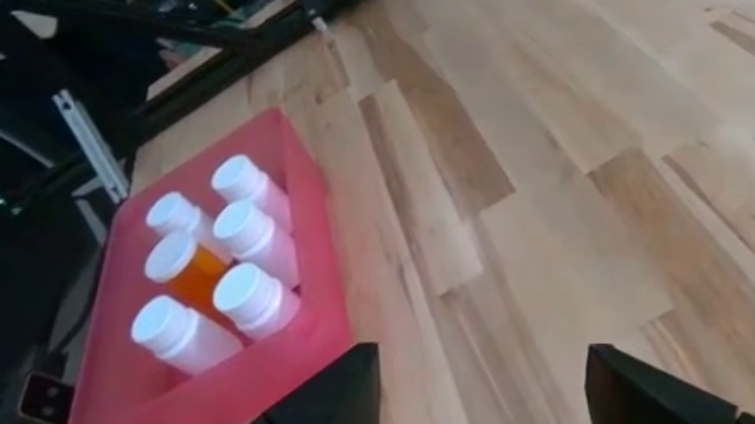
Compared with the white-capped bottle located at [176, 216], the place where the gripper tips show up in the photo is lower.
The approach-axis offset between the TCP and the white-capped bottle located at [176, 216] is 0.336 m.
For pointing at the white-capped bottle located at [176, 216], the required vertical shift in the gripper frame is down.
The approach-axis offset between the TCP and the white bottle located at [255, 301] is 0.222 m.
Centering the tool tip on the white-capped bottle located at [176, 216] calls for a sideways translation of 0.219 m to the left.
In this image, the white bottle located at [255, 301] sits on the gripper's left.
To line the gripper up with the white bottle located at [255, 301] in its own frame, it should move 0.123 m to the left and 0.086 m down.
